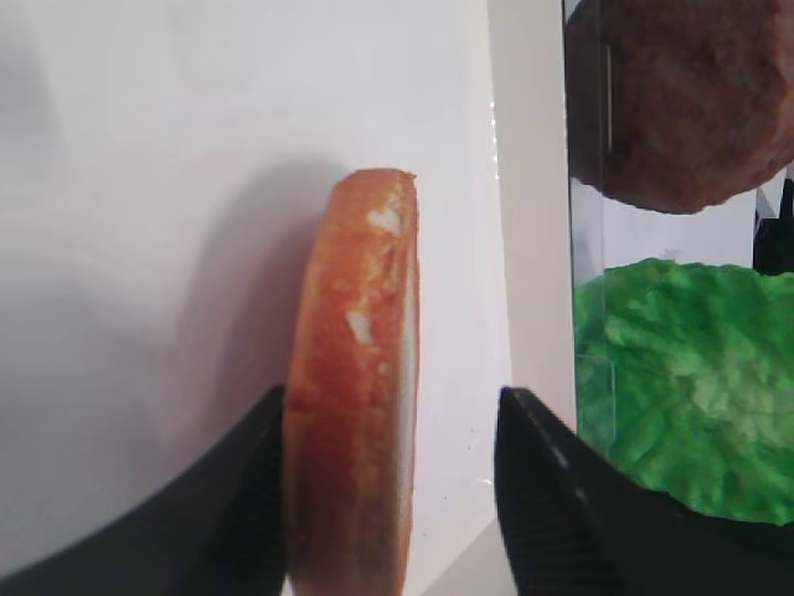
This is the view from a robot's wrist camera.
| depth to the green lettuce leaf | 26.2 cm |
